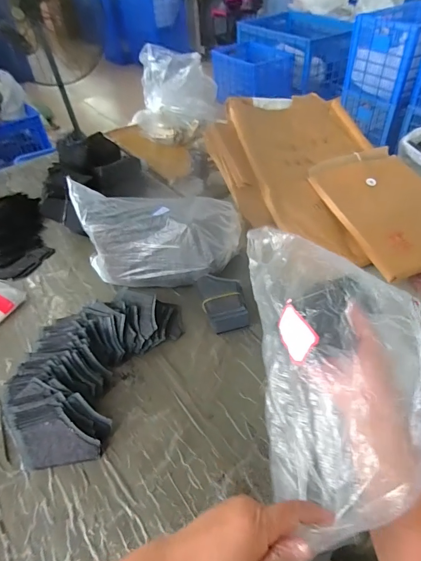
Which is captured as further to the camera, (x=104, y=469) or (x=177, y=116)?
(x=177, y=116)

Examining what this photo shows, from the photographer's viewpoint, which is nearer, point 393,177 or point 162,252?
point 162,252

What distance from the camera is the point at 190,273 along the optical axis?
694mm

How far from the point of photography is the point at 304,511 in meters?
0.26

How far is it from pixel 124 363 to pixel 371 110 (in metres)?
2.54

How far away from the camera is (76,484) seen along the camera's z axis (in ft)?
1.53

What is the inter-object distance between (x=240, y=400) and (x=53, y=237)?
608 mm

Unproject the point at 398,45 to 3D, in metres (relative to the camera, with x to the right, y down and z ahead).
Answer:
(1.076, -1.319, 2.096)

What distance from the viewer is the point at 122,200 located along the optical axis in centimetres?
72.4

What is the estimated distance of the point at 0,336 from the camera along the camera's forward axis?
67.8cm

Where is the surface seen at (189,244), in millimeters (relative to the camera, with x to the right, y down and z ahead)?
(-36, -62, 652)

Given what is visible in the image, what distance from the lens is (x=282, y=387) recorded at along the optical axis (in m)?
0.35

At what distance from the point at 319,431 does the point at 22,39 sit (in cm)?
249.5

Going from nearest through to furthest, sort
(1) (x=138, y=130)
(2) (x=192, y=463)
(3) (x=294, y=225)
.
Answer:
(2) (x=192, y=463) → (3) (x=294, y=225) → (1) (x=138, y=130)

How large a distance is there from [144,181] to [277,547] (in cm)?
94.3

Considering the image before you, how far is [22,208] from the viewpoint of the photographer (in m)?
0.88

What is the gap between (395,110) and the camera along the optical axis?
7.316 ft

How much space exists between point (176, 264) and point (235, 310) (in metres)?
0.15

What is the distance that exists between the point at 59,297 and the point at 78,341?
195 millimetres

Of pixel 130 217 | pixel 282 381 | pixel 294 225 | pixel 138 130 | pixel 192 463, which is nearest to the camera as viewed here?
pixel 282 381

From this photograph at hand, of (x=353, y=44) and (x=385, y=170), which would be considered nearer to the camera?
(x=385, y=170)

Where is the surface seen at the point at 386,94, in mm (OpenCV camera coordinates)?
(1084, -1127, 2233)

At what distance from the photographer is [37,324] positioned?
0.69m
